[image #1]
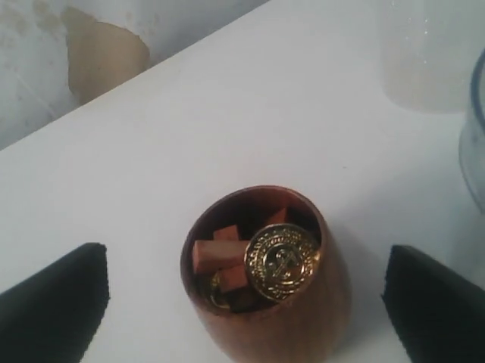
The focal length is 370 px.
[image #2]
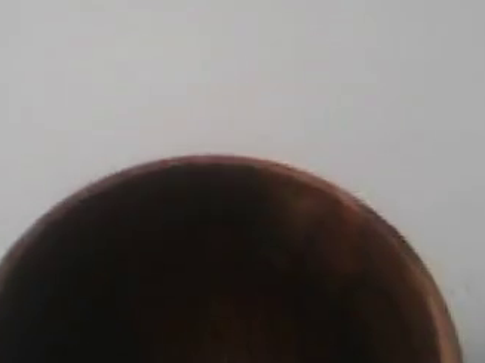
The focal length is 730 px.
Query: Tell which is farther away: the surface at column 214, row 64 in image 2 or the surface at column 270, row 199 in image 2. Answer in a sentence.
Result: The surface at column 214, row 64 in image 2 lies farther out.
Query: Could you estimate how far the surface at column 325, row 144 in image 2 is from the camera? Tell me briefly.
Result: About 22.8 cm from the camera.
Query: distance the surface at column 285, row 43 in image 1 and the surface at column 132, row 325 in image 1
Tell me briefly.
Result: Best guess: 33.7 cm.
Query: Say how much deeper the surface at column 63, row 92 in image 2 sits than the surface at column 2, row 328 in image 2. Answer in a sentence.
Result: I'd say 14.1 cm.
